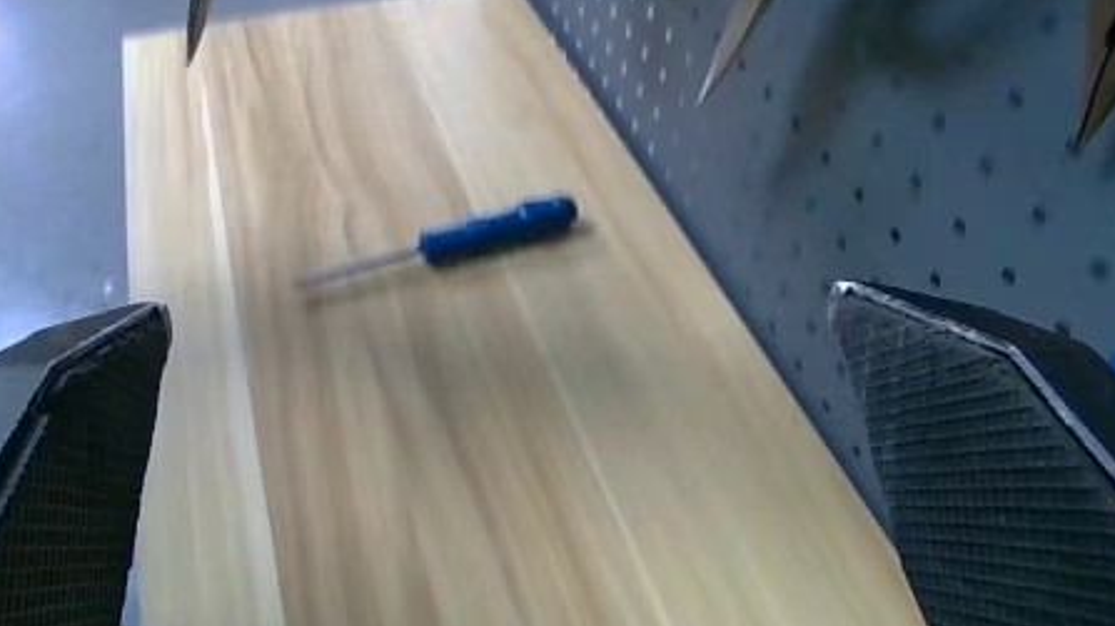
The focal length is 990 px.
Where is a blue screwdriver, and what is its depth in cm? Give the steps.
Pixel: (540, 218)
Endpoints: (299, 281), (577, 209)
Size in pixels = √((577 - 299)² + (281 - 209)²) = 287 px
Real size ≈ 15.2 cm
Depth = focal length · real size / size in pixels = 990 · 15.2 / 287 = 52.4 cm
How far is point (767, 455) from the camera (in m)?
0.418
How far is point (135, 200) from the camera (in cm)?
56.9
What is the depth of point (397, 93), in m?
0.639
